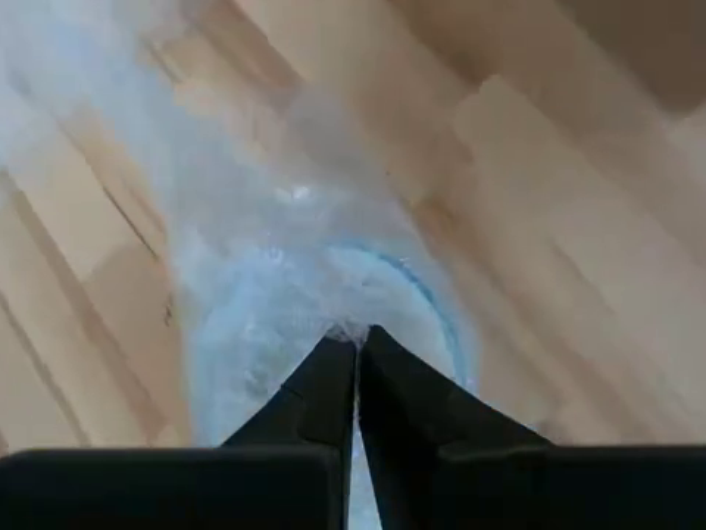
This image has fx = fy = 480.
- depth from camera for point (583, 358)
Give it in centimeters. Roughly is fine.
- 24 centimeters
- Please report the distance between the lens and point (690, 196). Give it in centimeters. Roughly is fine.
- 25 centimeters
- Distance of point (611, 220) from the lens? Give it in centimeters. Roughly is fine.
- 25 centimeters
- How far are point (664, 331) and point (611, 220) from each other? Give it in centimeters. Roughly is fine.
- 6 centimeters
